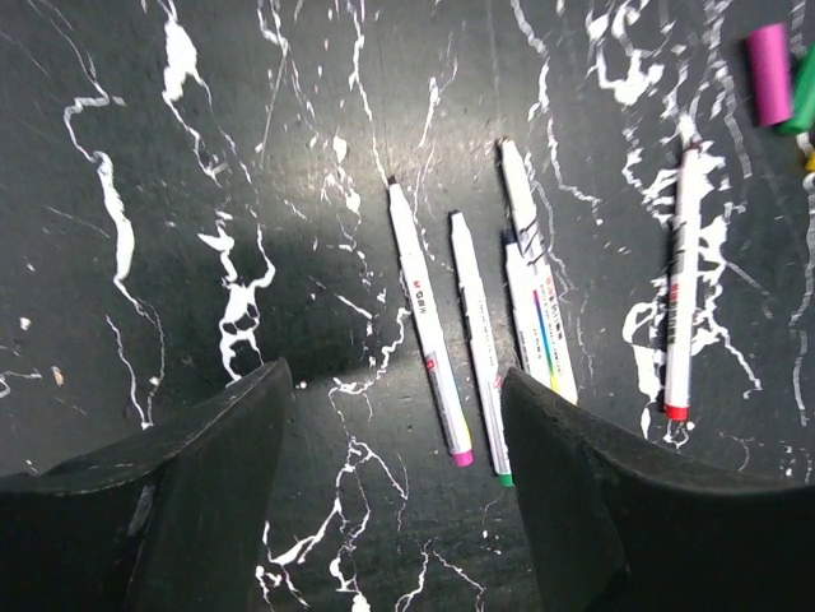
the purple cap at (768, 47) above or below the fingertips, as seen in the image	Above.
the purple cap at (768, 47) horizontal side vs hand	Right.
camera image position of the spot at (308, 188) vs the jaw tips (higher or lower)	Higher.
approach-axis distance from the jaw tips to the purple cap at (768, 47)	5.9in.
